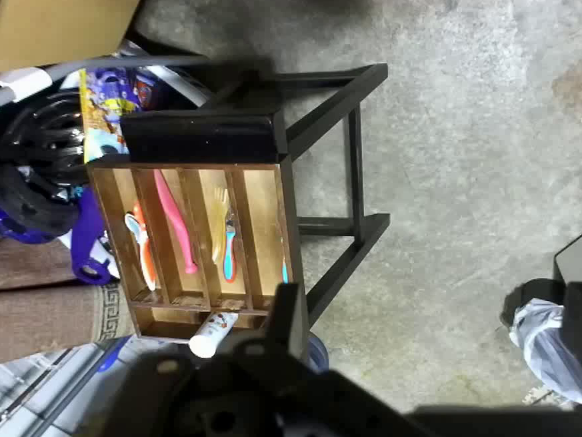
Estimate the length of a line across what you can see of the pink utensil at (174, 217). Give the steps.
Physical span ≈ 17.3 cm
Edges: (157, 169), (193, 272)
Span in pixels = sqrt((193 - 157)^2 + (272 - 169)^2) = 109 px
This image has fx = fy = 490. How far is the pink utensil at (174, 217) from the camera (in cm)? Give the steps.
Distance from the camera = focal length * physical span / span in pixels = 490 * 17.3 / 109 = 77.8 cm
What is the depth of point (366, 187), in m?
1.40
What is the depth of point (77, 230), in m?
1.19
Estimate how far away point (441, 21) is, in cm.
118.0
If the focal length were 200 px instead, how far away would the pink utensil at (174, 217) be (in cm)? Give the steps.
Distance from the camera = focal length * physical span / span in pixels = 200 * 17.3 / 109 = 31.7 cm
